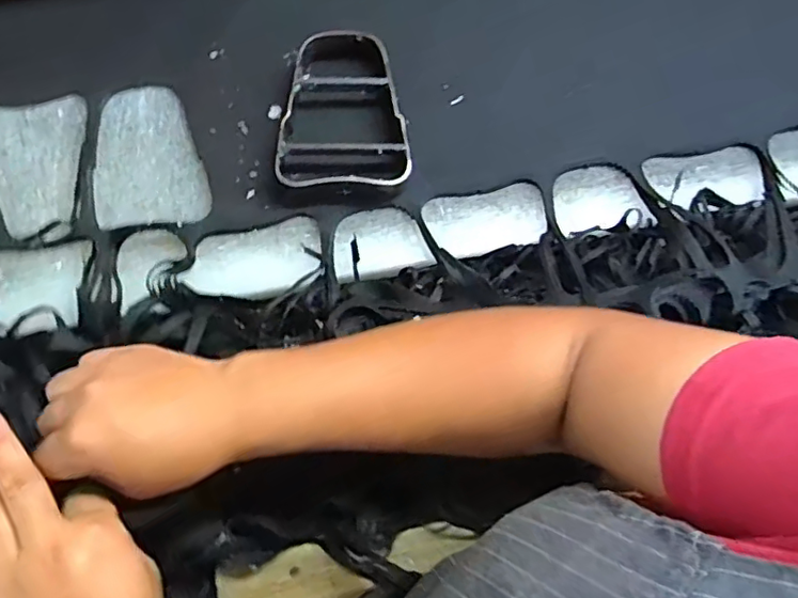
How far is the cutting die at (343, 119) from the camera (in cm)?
51.1
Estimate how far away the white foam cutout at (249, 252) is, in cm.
49.8
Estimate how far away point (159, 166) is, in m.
0.518
